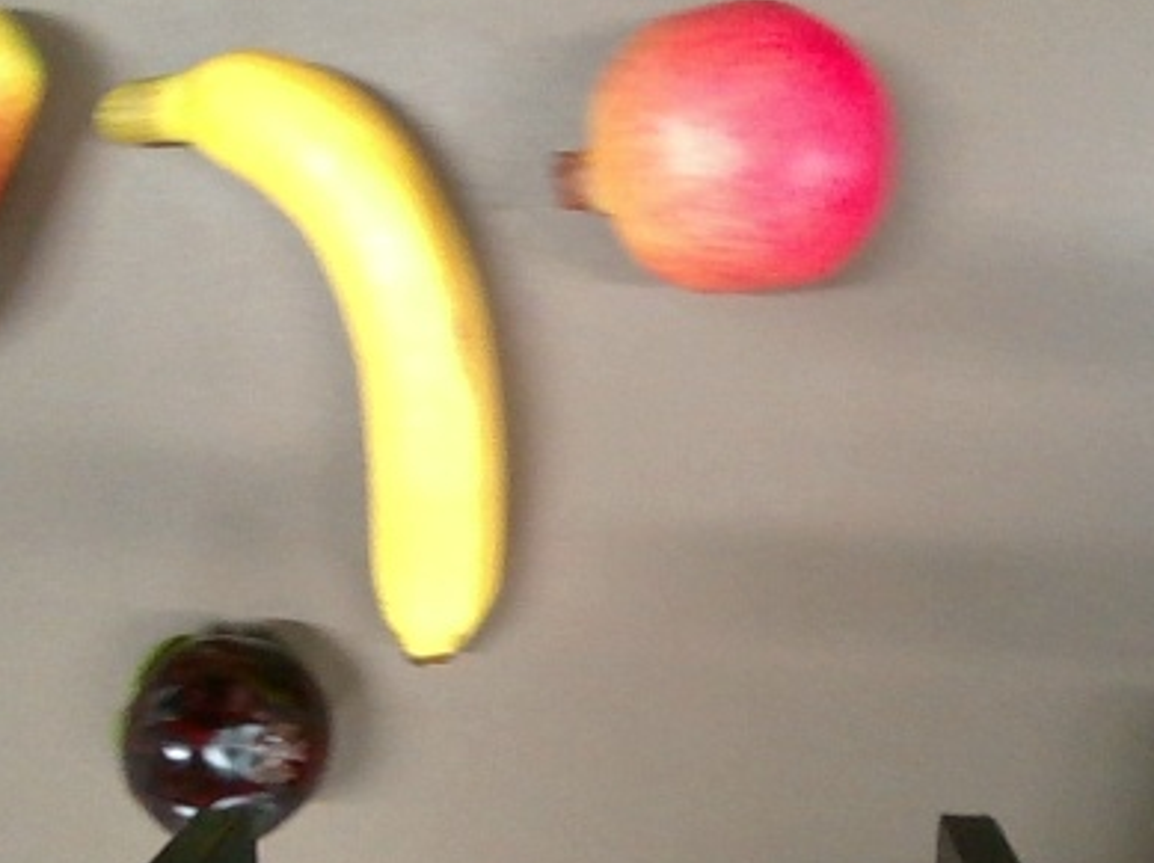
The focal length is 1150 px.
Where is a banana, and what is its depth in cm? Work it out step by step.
Pixel: (292, 129)
Opposite edges: (211, 59), (503, 558)
Apparent size = √((503 − 211)² + (558 − 59)²) = 578 px
Real size ≈ 16.2 cm
Depth = focal length × real size / apparent size = 1150 × 16.2 / 578 = 32.2 cm
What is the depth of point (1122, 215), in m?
0.335
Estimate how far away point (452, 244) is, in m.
0.320
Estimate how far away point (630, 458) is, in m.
0.356
